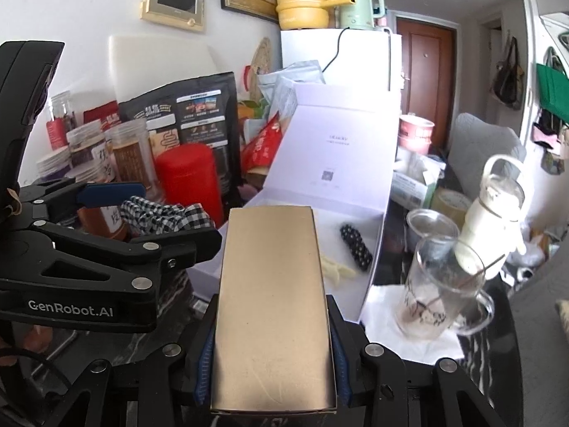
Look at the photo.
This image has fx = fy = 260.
Question: A vertical line starts at the photo's centre and slides sideways. To cross the cream kettle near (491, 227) before reaching a side edge, which way should it slide, right or left?
Answer: Right

Question: Is the cream kettle closer to the image's right edge than to its left edge?
Answer: Yes

